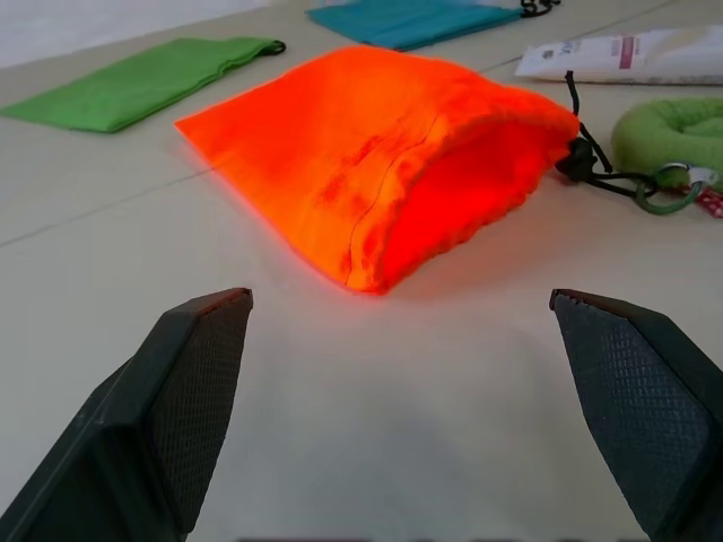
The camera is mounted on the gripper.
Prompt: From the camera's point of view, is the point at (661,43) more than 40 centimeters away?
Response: no

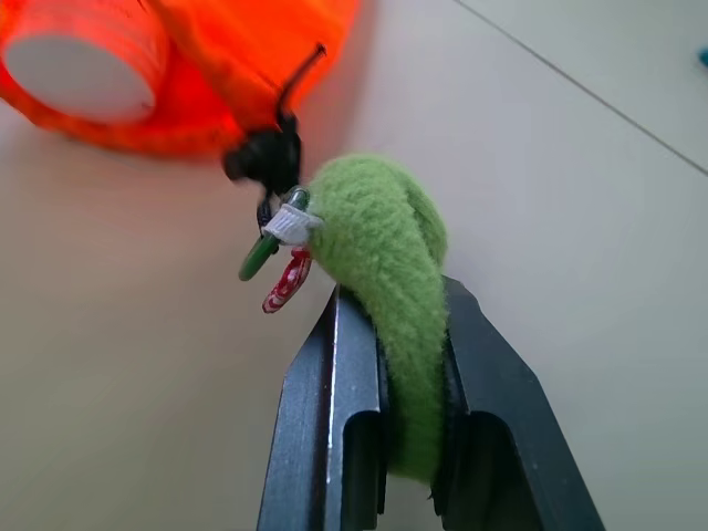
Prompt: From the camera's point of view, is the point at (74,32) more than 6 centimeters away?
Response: yes

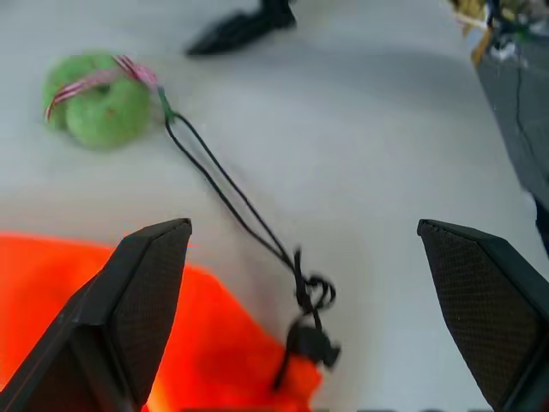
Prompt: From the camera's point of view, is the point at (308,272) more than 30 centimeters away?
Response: no

